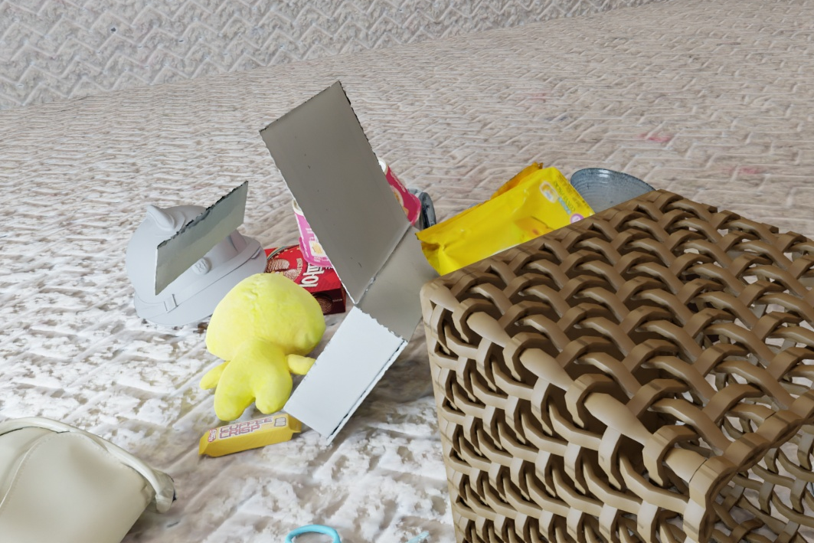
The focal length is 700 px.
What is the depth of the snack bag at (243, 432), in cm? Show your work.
Edge pixels: (198, 446), (301, 423)
Actual size ≈ 10.3 cm
Size in pixels = √((301 − 198)² + (446 − 423)²) = 106 px
Distance from the camera = focal length × actual size ÷ size in pixels = 700 × 10.3 ÷ 106 = 68.0 cm
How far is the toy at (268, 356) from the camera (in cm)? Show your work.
Edge pixels: (264, 272), (264, 413)
Actual size ≈ 15.6 cm
Size in pixels = 413 − 272 = 141 px
Distance from the camera = focal length × actual size ÷ size in pixels = 700 × 15.6 ÷ 141 = 77.4 cm
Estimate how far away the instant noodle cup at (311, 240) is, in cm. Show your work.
Edge pixels: (302, 257), (420, 199)
Actual size ≈ 17.8 cm
Size in pixels = √((420 − 302)² + (257 − 199)²) = 131 px
Distance from the camera = focal length × actual size ÷ size in pixels = 700 × 17.8 ÷ 131 = 95.1 cm
